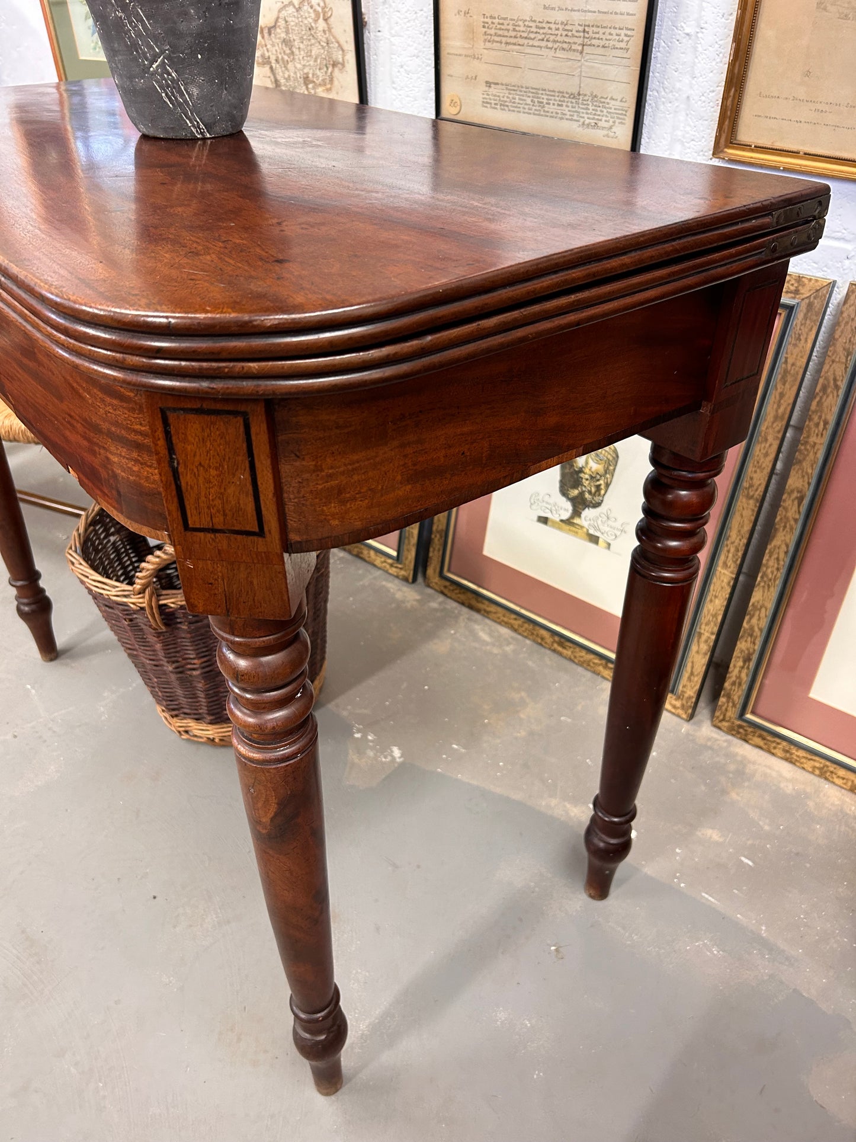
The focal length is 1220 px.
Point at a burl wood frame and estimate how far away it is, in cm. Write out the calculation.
Pixel: (727, 531)
Edges: (563, 655), (830, 281)
Apparent span = √((830 - 563)² + (655 - 281)²) = 460 px
Real span ≈ 56.8 cm
Distance = focal length · real span / apparent span = 1220 · 56.8 / 460 = 150.6 cm
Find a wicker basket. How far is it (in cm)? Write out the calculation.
Pixel: (170, 624)
Edges: (72, 541), (316, 692)
Apparent span = √((316 - 72)² + (692 - 541)²) = 287 px
Real span ≈ 35.5 cm
Distance = focal length · real span / apparent span = 1220 · 35.5 / 287 = 150.9 cm
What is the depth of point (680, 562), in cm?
117.3
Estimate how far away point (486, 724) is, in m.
1.610
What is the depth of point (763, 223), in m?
0.986
